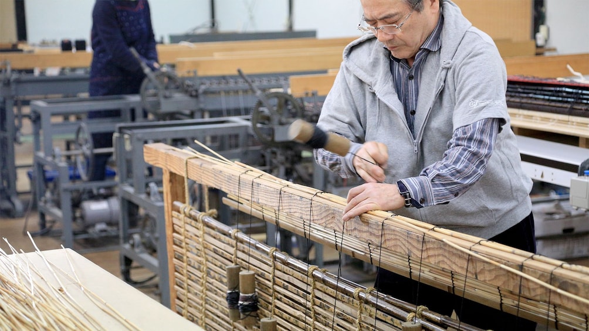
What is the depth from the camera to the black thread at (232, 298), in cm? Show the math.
Edges: (232, 290), (232, 309)
Physical size across the view ≈ 5.4 cm
Apparent size = 309 − 290 = 19 px
Focal length ≈ 710 px
Depth = focal length × physical size / apparent size = 710 × 5.4 / 19 = 201.8 cm
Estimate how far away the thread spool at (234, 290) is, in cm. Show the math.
Edges: (233, 265), (233, 321)
Physical size across the view ≈ 15.8 cm
Apparent size = 321 − 265 = 56 px
Depth = focal length × physical size / apparent size = 710 × 15.8 / 56 = 200.3 cm
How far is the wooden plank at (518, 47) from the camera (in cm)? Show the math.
Edges: (497, 48), (536, 48)
Physical size across the view ≈ 27.1 cm
Apparent size = 536 − 497 = 39 px
Depth = focal length × physical size / apparent size = 710 × 27.1 / 39 = 493.4 cm
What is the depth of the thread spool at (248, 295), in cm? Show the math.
Edges: (246, 270), (250, 328)
Physical size across the view ≈ 15.9 cm
Apparent size = √((250 − 246)² + (328 − 270)²) = 58 px
Depth = focal length × physical size / apparent size = 710 × 15.9 / 58 = 194.6 cm
